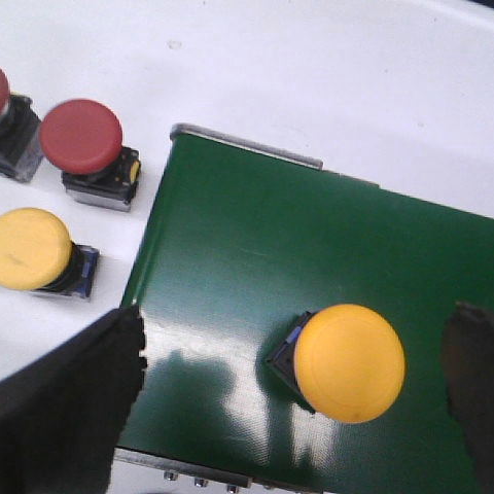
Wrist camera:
How wide must the gripper open to fit around the round yellow mushroom-cap button located at <349, 359>?
[A] 4 cm
[B] 9 cm
-> A
What distance is there between the round yellow mushroom-cap button located at <349, 359> and the green conveyor belt located at <259, 239>?
[A] 3 cm
[B] 9 cm
[C] 5 cm
-> B
Which one is more distant from the lens: the red button located at <79, 131> or the round yellow mushroom-cap button located at <349, 359>?
[A] the round yellow mushroom-cap button
[B] the red button
-> B
